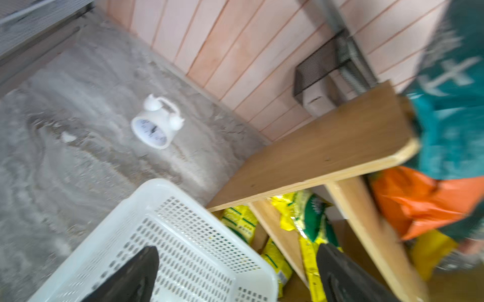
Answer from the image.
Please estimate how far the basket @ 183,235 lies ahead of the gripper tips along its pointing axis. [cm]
19.4
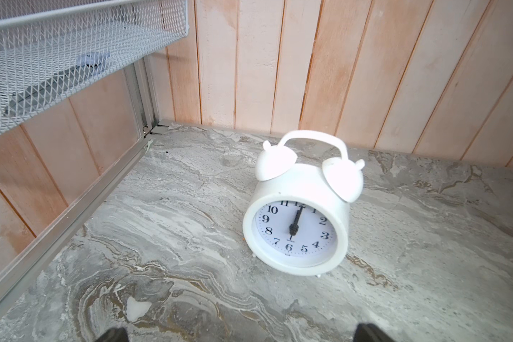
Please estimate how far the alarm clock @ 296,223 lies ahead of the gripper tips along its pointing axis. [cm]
10.1
